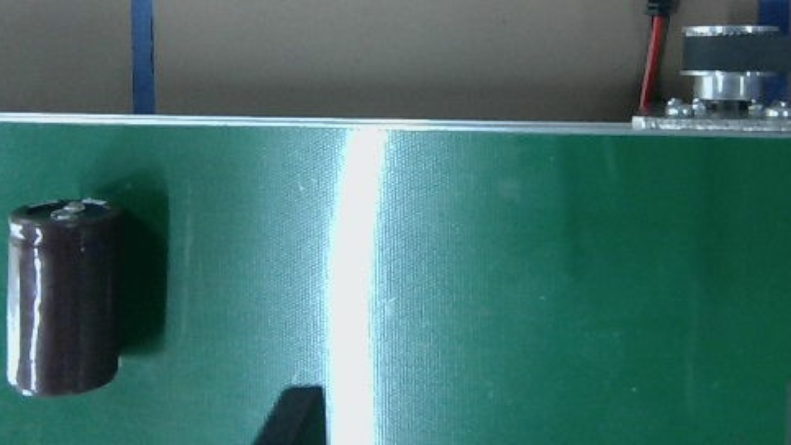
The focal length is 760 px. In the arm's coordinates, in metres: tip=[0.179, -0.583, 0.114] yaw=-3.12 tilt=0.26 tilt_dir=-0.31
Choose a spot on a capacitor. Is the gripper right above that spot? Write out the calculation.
Capacitor: pixel (63, 241)
Where the gripper would land: (584, 331)
Error right in the image ≈ -0.154 m
Error up in the image ≈ 0.024 m
Image right, in the arm's axes = (cos(yaw), sin(yaw)) = (cos(-3.12), sin(-3.12)) = (-1.000, -0.022)
Image up, in the arm's axes = (-sin(yaw), cos(yaw)) = (0.022, -1.000)
Move = error right · image right + error up · image up = -0.154 · (-1.000, -0.022) + 0.024 · (0.022, -1.000) = (0.155, -0.021) m
Target = tip + move = (0.179, -0.583) + (0.155, -0.021) = (0.334, -0.604) m
Length of the move = √(0.155² + (-0.021)²) = 0.156 m
Lined up (within 0.02 m)? 0.156 ≥ 0.02, so no
